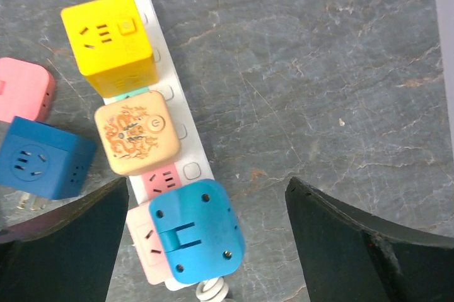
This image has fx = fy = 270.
(1) If the gripper drifted off the slim blue plastic plug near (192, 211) and ended up over the pink cube near (21, 84), which way did it drift, right or left?
Solution: left
(2) Making a two-panel strip of the slim blue plastic plug and the pink cube near (21, 84) arranged as they are in the photo, which panel goes on the left, the slim blue plastic plug or the pink cube near (21, 84)?
Solution: the pink cube
(3) If a photographer sorted just the white power strip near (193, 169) and the slim blue plastic plug into near and far layers, would the slim blue plastic plug go in the background or the foreground?
Solution: the foreground
